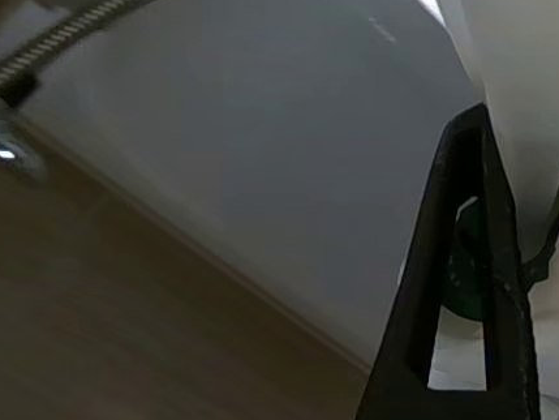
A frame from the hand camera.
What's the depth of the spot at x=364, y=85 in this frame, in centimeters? 111.6 centimeters
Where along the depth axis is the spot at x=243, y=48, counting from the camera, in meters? 1.056 meters
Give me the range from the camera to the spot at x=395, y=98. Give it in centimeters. 113.2 centimeters
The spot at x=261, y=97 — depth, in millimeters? 1066 millimeters
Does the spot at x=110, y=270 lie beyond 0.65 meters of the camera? Yep
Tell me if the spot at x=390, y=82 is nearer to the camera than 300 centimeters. Yep
